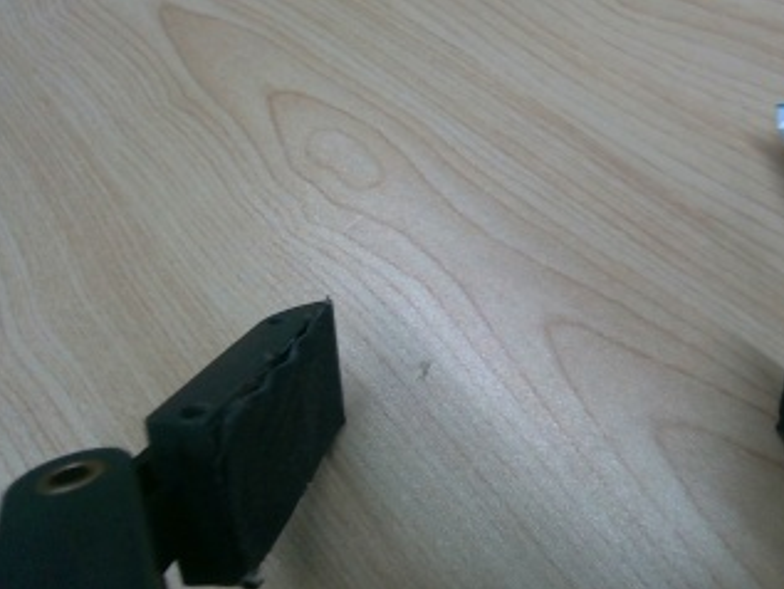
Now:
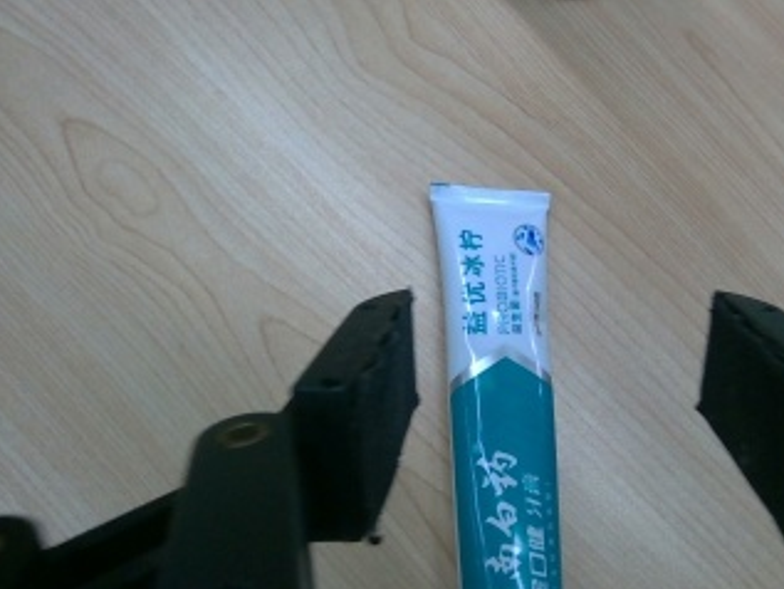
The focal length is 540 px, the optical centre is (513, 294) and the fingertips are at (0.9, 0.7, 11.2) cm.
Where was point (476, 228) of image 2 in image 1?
out of view
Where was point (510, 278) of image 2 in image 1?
out of view
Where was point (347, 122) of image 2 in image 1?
[620, 63]
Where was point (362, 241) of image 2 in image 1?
[679, 202]
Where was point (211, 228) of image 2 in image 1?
[455, 198]
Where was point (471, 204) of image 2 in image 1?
out of view
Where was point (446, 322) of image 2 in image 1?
out of view
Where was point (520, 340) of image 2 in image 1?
out of view
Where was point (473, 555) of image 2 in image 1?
out of view
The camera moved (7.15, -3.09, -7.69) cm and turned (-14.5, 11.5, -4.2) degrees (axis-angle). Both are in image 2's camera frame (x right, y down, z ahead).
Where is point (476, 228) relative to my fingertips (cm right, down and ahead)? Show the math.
Same point in image 1: out of view, so can't triangulate
Estimated depth ≈ 19.3 cm
Right of the camera = (x - centre x) × depth / focal length = (476 - 513) × 19.3 / 540 = -1.3 cm
Down from the camera = (y - centre y) × depth / focal length = (228 - 294) × 19.3 / 540 = -2.4 cm
From the fingertips = (right, down, depth) - fingertips = (-1.3, -2.4, 19.3) - (0.9, 0.7, 11.2) = (-2.2, -3.1, 8.1) cm
If I closed now, would that point be between the fingertips? no
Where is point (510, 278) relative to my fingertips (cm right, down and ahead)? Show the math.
Same point in image 1: out of view, so can't triangulate
Estimated depth ≈ 18.8 cm
Right of the camera = (x - centre x) × depth / focal length = (510 - 513) × 18.8 / 540 = -0.1 cm
Down from the camera = (y - centre y) × depth / focal length = (278 - 294) × 18.8 / 540 = -0.6 cm
From the fingertips = (right, down, depth) - fingertips = (-0.1, -0.6, 18.8) - (0.9, 0.7, 11.2) = (-1.0, -1.3, 7.6) cm
If I closed now, would that point be between the fingertips? no
